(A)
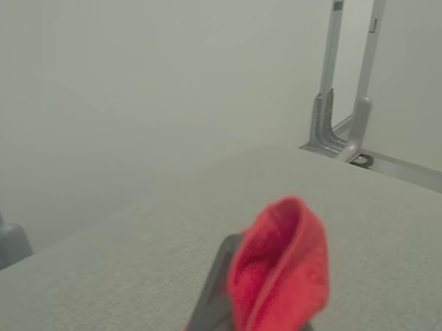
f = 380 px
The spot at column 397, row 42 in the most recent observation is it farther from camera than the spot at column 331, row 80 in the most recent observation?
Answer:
No.
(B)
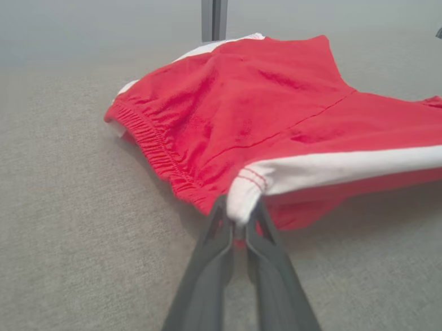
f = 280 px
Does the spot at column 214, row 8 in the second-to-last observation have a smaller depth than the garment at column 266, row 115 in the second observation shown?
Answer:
No.
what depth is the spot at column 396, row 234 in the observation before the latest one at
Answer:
39.0 cm.
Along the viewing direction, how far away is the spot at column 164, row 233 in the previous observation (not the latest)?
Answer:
40.0 cm.
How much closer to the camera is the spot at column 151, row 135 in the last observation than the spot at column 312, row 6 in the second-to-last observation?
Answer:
85.0 cm.
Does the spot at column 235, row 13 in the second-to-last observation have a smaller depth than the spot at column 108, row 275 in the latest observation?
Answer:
No.
